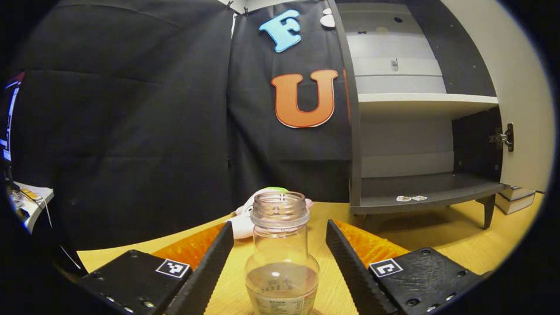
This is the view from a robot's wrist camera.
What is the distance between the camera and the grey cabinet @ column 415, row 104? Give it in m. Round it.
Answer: approximately 0.25 meters
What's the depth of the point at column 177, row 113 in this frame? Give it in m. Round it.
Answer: approximately 0.69 meters
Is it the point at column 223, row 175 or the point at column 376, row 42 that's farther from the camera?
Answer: the point at column 223, row 175
